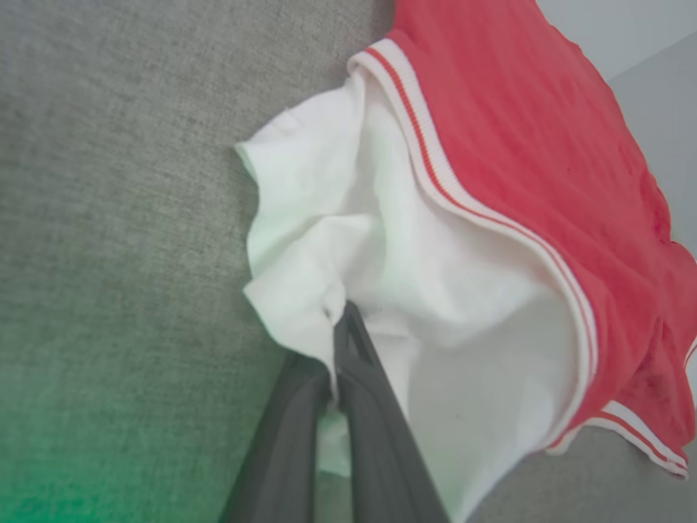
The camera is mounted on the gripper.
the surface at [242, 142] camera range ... 0.08 metres.
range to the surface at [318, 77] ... 0.10 metres.
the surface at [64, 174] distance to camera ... 0.06 metres.
